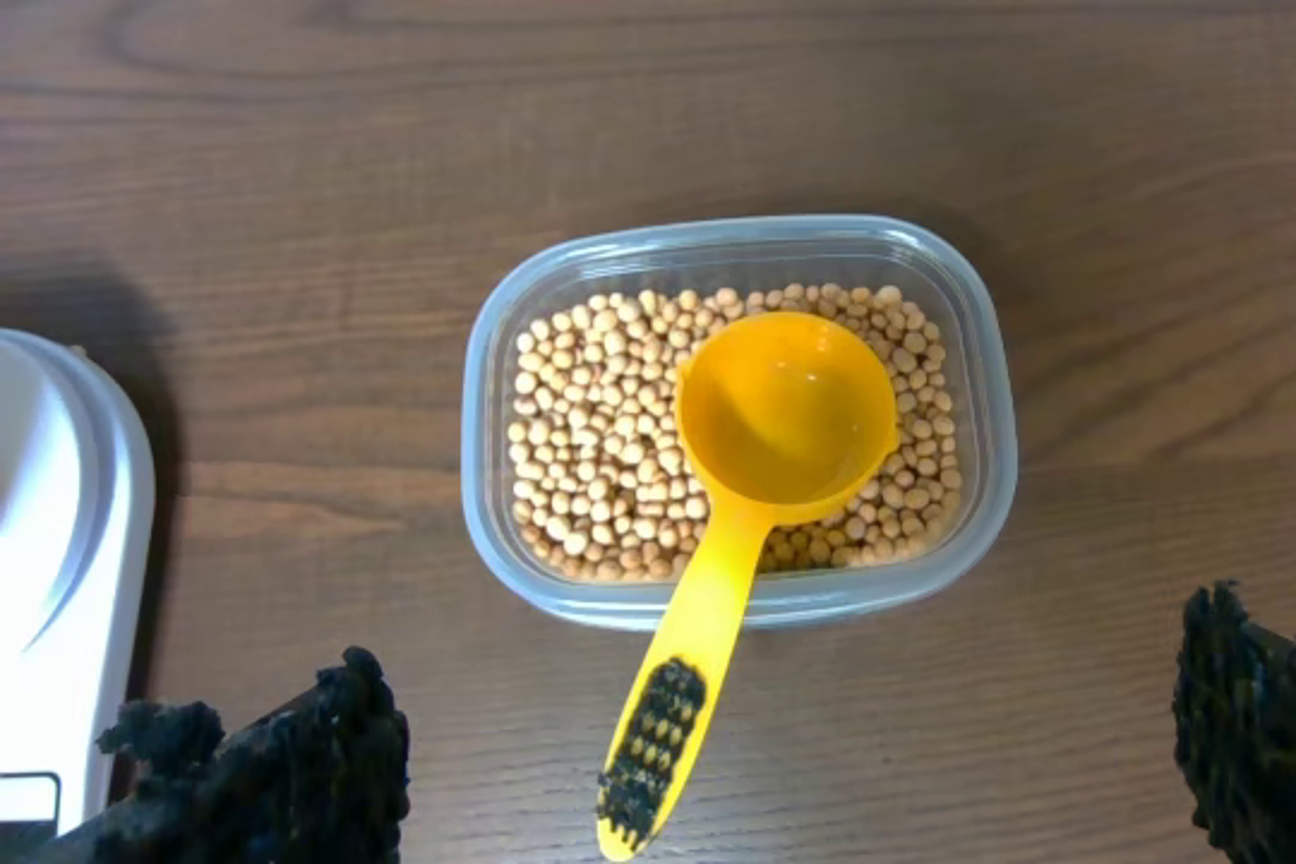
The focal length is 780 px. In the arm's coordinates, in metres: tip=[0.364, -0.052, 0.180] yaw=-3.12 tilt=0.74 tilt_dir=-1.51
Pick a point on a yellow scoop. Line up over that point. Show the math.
Yellow scoop: at (786, 397)
Going straight down, the gripper lands at: (778, 689)
Gap right in the picture ≈ 0.003 m
Gap up in the picture ≈ 0.087 m
Picture right, in the arm's axes = (cos(yaw), sin(yaw)) = (cos(-3.12), sin(-3.12)) = (-1.000, -0.022)
Picture up, in the arm's axes = (-sin(yaw), cos(yaw)) = (0.022, -1.000)
Move = gap right × picture right + gap up × picture up = 0.003 × (-1.000, -0.022) + 0.087 × (0.022, -1.000) = (-0.001, -0.087) m
Goal = tip + move = (0.364, -0.052) + (-0.001, -0.087) = (0.363, -0.139) m
Length of the move = √((-0.001)² + (-0.087)²) = 0.087 m
Lined up already (within 0.02 m)? 0.087 ≥ 0.02, so no
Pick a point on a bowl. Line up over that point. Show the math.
Bowl: at (759, 253)
Going straight down, the gripper lands at: (778, 689)
Gap right in the picture ≈ -0.005 m
Gap up in the picture ≈ 0.131 m
Picture right, in the arm's axes = (cos(yaw), sin(yaw)) = (cos(-3.12), sin(-3.12)) = (-1.000, -0.022)
Picture up, in the arm's axes = (-sin(yaw), cos(yaw)) = (0.022, -1.000)
Move = gap right × picture right + gap up × picture up = -0.005 × (-1.000, -0.022) + 0.131 × (0.022, -1.000) = (0.008, -0.131) m
Goal = tip + move = (0.364, -0.052) + (0.008, -0.131) = (0.372, -0.183) m
Length of the move = √(0.008² + (-0.131)²) = 0.131 m
Lined up already (within 0.02 m)? 0.131 ≥ 0.02, so no
